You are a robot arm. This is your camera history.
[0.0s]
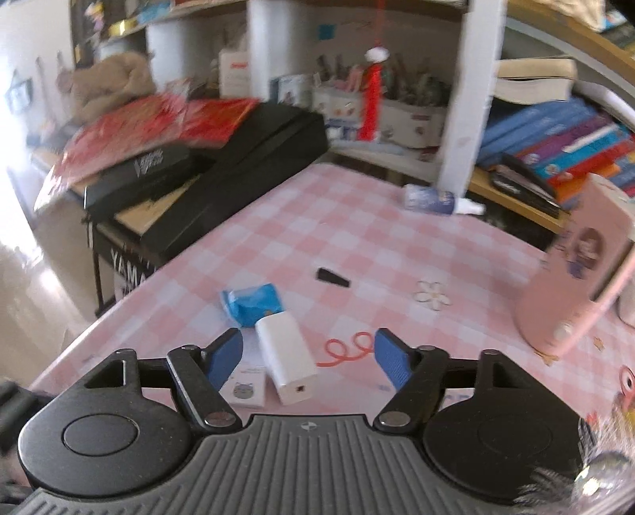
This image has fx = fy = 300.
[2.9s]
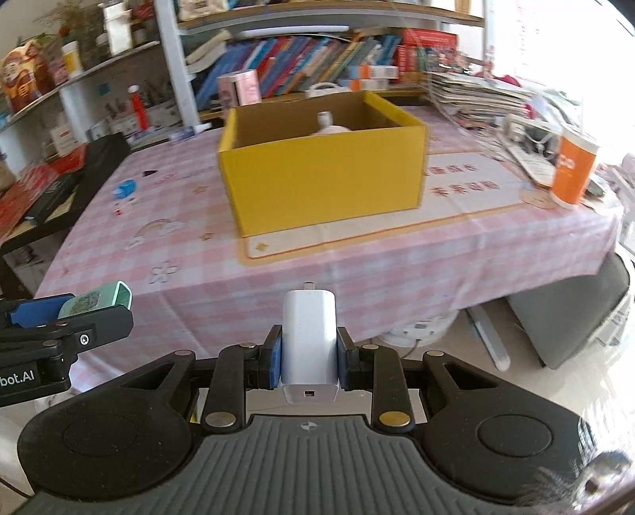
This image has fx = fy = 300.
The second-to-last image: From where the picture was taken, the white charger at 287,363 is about 17.1cm away.
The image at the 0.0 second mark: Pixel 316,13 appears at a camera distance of 52.6cm.
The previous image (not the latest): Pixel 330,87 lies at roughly 54.2cm from the camera.
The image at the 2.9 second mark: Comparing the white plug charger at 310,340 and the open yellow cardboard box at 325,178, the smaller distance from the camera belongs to the white plug charger.
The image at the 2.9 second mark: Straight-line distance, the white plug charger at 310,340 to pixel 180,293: 24.9cm.
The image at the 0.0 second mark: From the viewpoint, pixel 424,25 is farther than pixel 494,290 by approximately 16.3cm.
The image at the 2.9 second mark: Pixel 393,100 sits 77.0cm from the camera.
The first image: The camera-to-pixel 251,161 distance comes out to 36.9cm.
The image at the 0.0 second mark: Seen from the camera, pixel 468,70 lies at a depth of 26.1cm.
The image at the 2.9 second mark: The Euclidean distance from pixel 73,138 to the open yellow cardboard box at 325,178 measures 94.2cm.
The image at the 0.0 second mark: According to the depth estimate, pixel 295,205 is 36.5cm from the camera.
